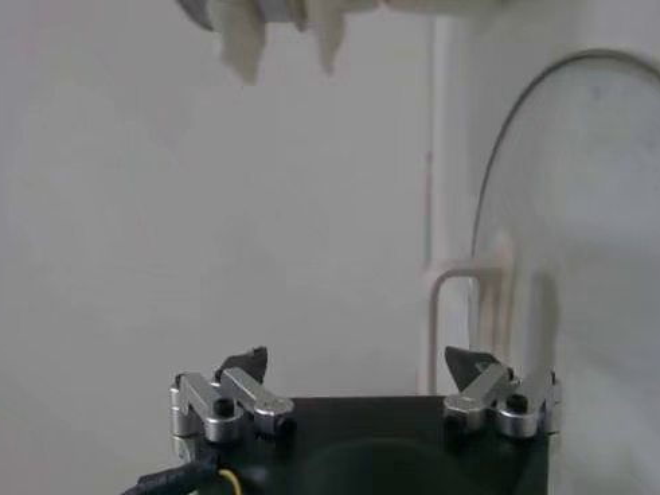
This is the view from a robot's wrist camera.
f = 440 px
<question>How far from the camera would you say point (x=291, y=345) is, in mm?</question>
<answer>649 millimetres</answer>
<question>Which is nearest the camera out of point (x=36, y=184) and point (x=596, y=145)?</question>
<answer>point (x=596, y=145)</answer>
<question>In terms of depth, which comes first from the camera: point (x=647, y=137) or point (x=409, y=353)?</question>
<answer>point (x=647, y=137)</answer>
<question>How far from the camera would you say point (x=84, y=242) is, in mm?</question>
<answer>648 millimetres</answer>
<question>Compute the depth of point (x=477, y=41) in camera coordinates. Give it in mm.</question>
<answer>382 millimetres</answer>
